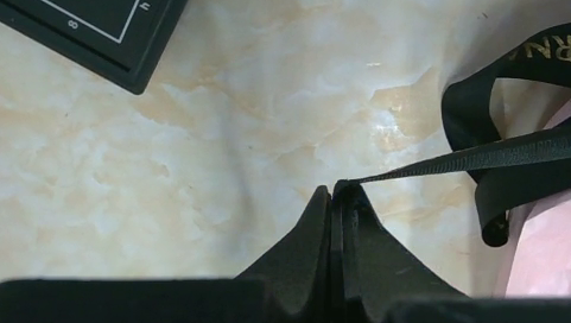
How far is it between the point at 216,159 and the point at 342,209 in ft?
0.418

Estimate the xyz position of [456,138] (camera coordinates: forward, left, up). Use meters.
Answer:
(0.214, -0.074, 0.010)

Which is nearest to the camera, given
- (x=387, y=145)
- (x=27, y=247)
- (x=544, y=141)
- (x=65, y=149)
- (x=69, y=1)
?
(x=544, y=141)

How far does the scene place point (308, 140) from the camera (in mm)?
229

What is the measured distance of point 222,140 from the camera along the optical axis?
0.771ft

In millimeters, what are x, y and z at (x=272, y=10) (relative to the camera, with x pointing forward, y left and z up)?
(206, 5, 61)

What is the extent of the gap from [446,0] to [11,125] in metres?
0.199

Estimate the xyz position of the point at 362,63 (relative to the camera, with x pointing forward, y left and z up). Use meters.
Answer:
(0.210, -0.033, 0.041)

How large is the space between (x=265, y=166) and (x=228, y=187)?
2.1cm

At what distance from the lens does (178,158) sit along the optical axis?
9.51 inches

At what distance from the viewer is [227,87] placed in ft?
0.732

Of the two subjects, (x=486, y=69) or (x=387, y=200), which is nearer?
(x=486, y=69)

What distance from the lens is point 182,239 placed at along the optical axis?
0.262 m

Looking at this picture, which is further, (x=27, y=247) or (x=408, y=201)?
(x=27, y=247)

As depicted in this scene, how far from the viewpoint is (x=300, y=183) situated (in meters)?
0.240

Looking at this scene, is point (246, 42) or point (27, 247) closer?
point (246, 42)

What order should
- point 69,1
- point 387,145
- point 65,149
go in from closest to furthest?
1. point 69,1
2. point 387,145
3. point 65,149

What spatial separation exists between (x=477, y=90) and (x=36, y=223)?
21.9 cm

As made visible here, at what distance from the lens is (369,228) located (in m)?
0.107

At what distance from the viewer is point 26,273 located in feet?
0.929

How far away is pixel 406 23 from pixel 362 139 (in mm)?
54

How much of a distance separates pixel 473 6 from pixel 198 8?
11.0 cm

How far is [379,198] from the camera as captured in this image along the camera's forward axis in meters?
0.238
